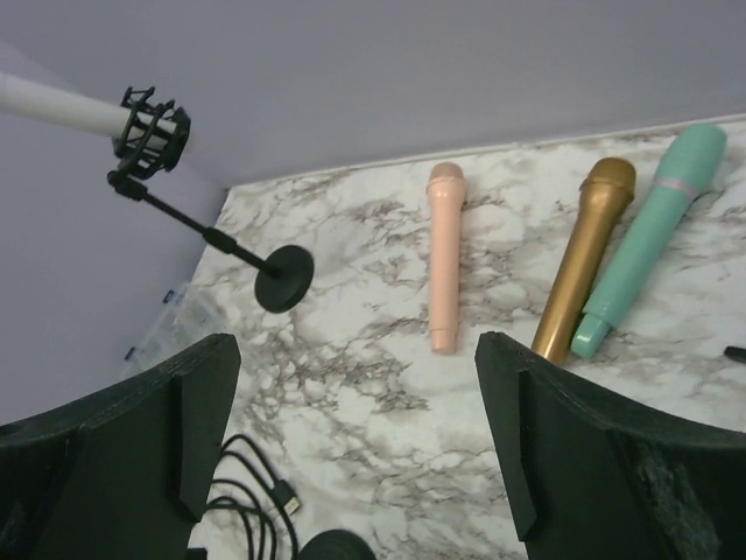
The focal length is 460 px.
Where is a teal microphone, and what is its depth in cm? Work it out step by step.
Location: (690, 162)
Edge pixels: (588, 358), (710, 125)
Size in pixels = sqrt((710 - 588)^2 + (358 - 125)^2) = 263 px
Actual size ≈ 23.4 cm
Distance = focal length * actual size / size in pixels = 460 * 23.4 / 263 = 40.9 cm
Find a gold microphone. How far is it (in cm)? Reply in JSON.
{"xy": [607, 189], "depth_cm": 42.8}
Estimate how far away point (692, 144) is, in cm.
40.2
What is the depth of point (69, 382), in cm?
73.5
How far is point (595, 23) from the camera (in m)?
0.398
